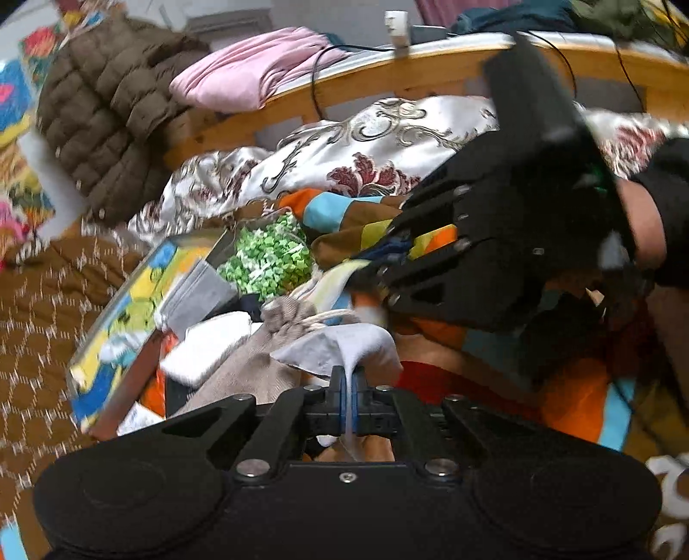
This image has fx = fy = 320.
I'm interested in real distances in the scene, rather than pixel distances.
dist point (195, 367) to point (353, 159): 33.8 cm
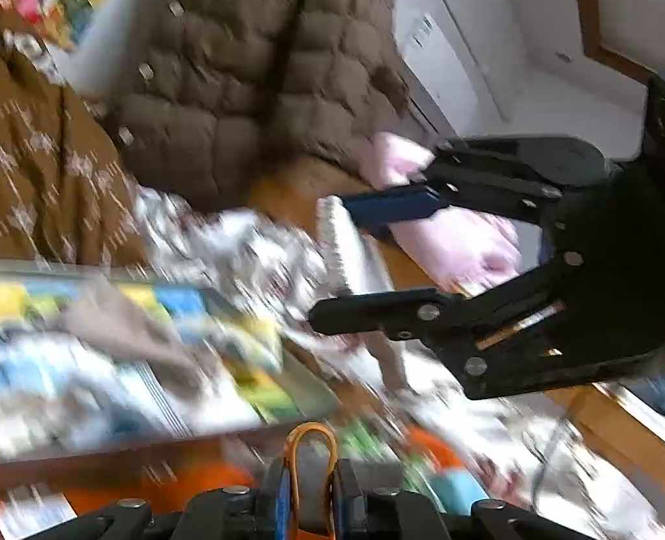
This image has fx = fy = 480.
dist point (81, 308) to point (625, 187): 36.1 cm
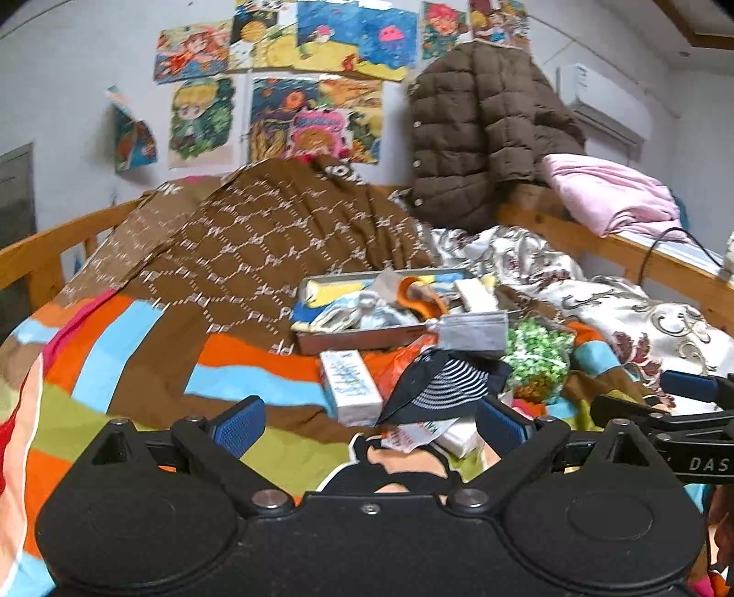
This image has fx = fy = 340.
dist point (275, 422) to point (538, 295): 51.0 cm
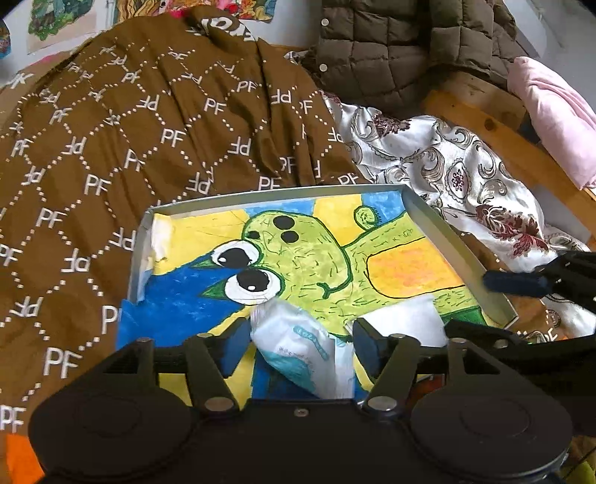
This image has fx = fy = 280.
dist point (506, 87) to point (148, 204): 66.8 cm
